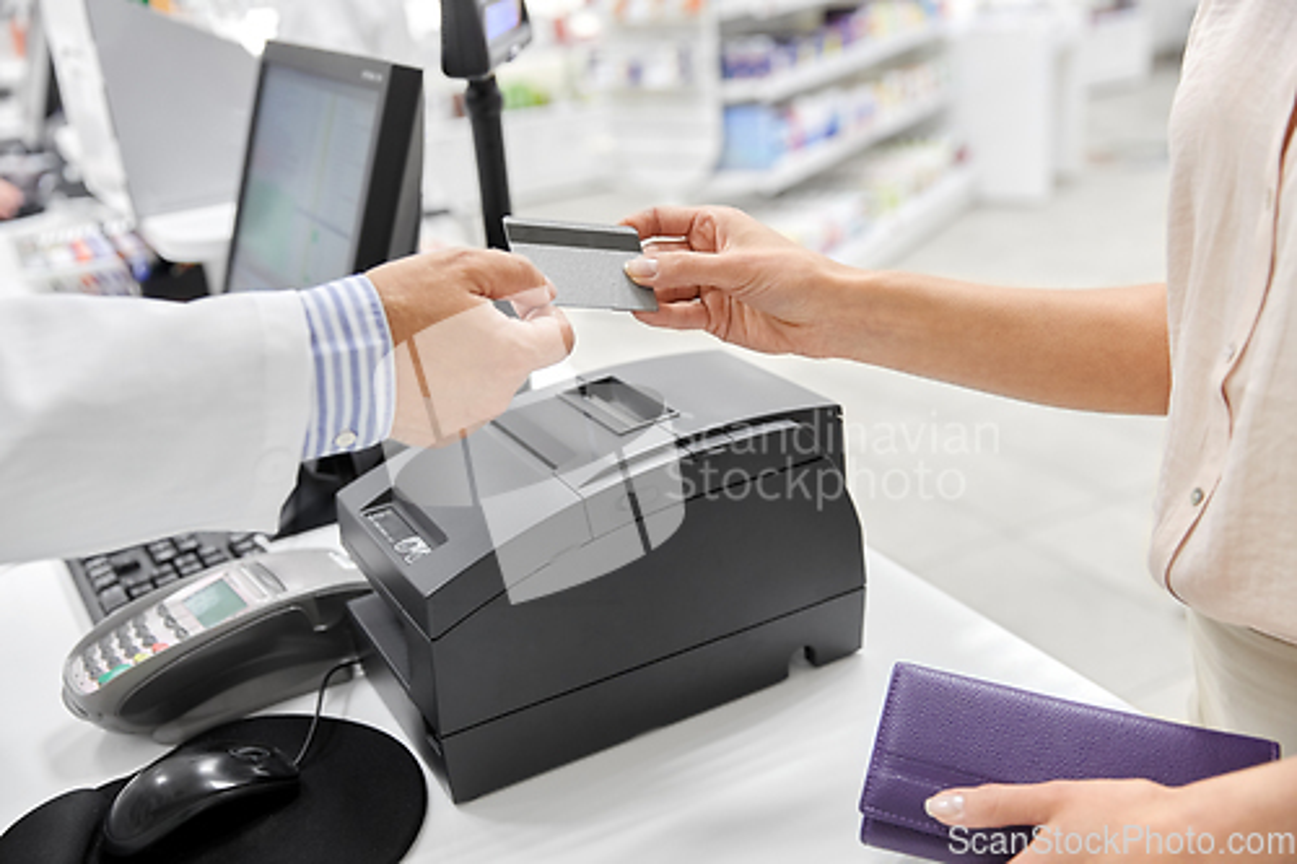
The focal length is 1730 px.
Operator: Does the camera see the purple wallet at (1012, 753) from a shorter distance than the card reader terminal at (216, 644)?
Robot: yes
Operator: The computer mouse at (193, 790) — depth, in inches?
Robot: 32.5 inches
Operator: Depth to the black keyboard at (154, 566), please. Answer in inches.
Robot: 40.9 inches
